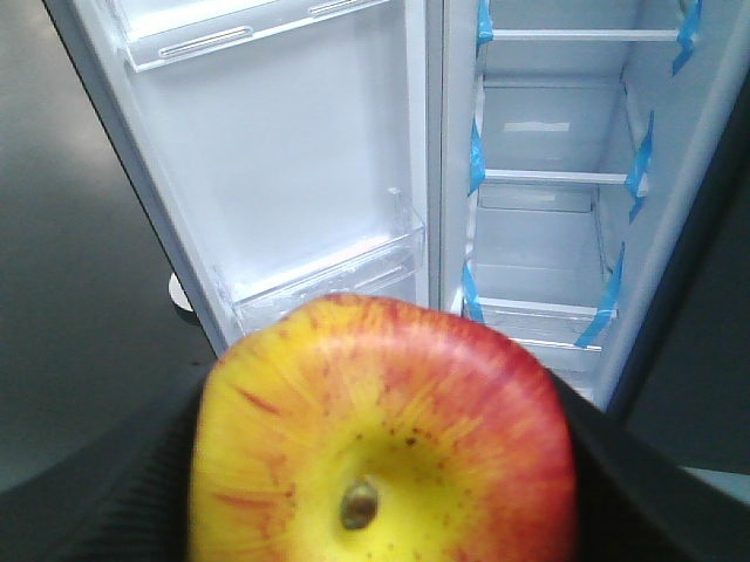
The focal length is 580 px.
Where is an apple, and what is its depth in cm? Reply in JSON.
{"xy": [376, 427], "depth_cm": 8.8}
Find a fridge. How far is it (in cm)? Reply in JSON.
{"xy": [394, 155], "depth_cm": 74.9}
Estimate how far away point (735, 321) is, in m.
0.91
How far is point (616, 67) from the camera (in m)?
1.20
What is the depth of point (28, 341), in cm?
169.7
